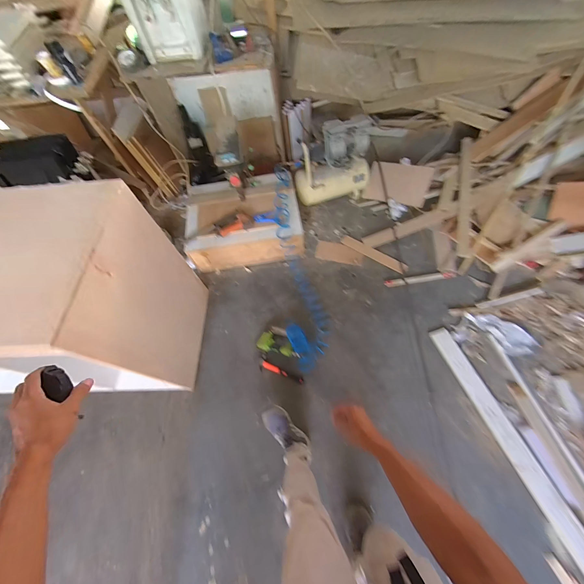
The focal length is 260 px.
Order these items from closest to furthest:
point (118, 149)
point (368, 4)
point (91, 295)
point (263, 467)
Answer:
point (91, 295), point (263, 467), point (368, 4), point (118, 149)

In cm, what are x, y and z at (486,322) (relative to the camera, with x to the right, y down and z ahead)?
(102.5, 16.0, 134.7)

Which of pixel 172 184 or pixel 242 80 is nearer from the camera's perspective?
pixel 242 80

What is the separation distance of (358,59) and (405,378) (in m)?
1.856

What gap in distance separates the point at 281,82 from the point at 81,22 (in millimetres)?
1027

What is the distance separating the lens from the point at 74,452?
3.865 ft

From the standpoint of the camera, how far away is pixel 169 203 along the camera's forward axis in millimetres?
1892

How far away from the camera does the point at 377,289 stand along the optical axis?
1514 millimetres

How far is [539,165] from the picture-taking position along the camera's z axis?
4.905 feet

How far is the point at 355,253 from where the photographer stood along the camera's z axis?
1623 mm

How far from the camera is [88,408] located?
4.068ft

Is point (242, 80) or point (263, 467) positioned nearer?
point (263, 467)

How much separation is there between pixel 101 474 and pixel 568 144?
298.1cm

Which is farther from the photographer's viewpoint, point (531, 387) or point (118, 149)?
point (118, 149)

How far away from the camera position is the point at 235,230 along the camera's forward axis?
1487 mm

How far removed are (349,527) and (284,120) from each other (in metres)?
2.188

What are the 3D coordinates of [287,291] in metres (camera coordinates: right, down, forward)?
(-0.027, -0.003, 1.564)

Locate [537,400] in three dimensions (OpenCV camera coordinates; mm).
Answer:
(1108, 488, 1151)

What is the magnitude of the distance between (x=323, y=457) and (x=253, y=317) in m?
0.785

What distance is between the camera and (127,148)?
5.251 ft

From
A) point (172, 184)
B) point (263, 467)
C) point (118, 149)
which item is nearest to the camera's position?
point (263, 467)

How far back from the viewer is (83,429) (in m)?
1.211

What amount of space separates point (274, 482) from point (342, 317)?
2.820 ft
